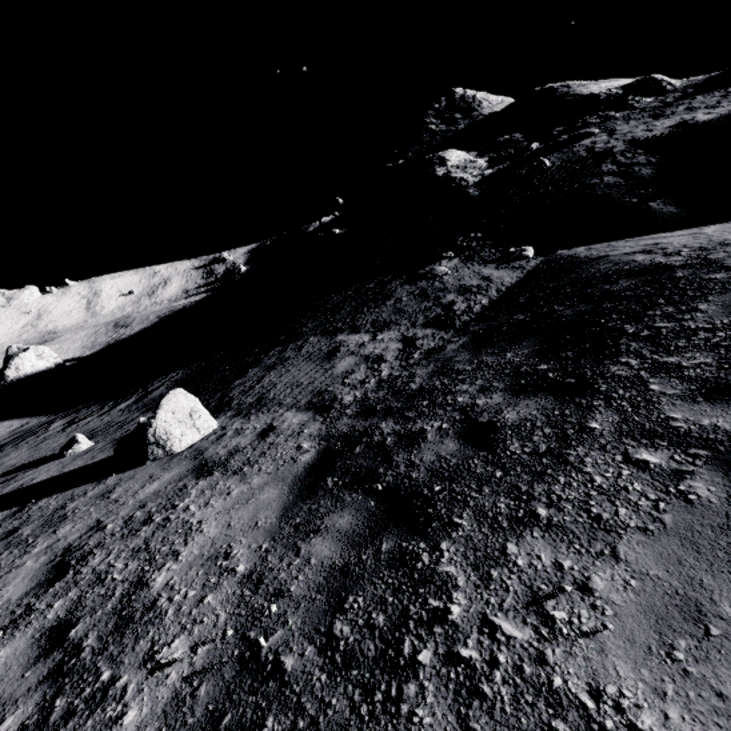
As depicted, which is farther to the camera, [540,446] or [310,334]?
[310,334]

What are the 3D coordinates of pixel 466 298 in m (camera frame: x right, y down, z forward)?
(2.65, -1.76, 11.34)

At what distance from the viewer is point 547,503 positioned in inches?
114

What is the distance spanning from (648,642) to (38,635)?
181 inches

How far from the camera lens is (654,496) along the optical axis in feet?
8.68

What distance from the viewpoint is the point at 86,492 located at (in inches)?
287

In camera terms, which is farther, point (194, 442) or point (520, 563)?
point (194, 442)

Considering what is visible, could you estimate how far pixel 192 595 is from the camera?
11.6 feet

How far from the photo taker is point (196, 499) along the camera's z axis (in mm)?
5353

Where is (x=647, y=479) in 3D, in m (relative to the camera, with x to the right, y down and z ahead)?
(1.84, 0.75, 2.79)

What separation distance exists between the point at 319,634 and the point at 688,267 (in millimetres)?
6981

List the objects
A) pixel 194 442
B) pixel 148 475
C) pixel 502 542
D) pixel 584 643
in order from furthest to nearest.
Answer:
pixel 194 442 > pixel 148 475 > pixel 502 542 > pixel 584 643

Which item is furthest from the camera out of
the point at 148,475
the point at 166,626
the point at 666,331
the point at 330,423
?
the point at 148,475

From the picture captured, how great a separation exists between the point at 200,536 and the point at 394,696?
3009mm

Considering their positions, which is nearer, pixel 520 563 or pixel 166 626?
pixel 520 563

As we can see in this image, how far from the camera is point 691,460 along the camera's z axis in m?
2.82

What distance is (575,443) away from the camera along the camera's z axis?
3.40 metres

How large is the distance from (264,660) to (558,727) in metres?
1.71

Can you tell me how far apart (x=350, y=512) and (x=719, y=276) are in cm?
560

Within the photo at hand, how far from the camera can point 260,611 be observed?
10.1ft

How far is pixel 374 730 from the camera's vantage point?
195 cm

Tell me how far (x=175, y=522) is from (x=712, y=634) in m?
4.87

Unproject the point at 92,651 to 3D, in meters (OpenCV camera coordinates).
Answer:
(-2.11, 2.21, 3.24)
